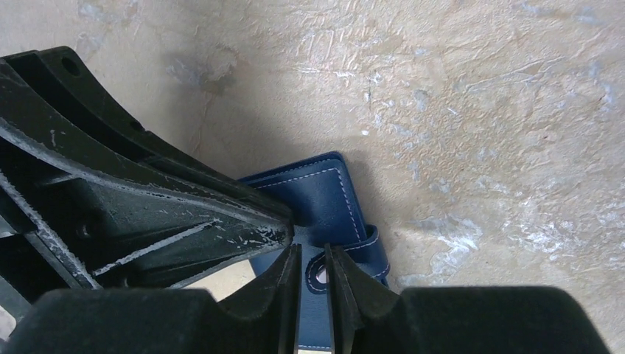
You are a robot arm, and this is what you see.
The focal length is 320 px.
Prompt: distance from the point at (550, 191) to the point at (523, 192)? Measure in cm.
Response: ~0.9 cm.

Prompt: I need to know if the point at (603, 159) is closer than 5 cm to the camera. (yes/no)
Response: No.

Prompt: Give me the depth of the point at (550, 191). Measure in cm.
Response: ~13.0 cm.

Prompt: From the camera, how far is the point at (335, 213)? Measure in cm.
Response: ~15.4 cm.

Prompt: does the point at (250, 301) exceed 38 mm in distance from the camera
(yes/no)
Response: Yes.

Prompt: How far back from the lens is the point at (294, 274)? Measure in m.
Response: ~0.118 m.

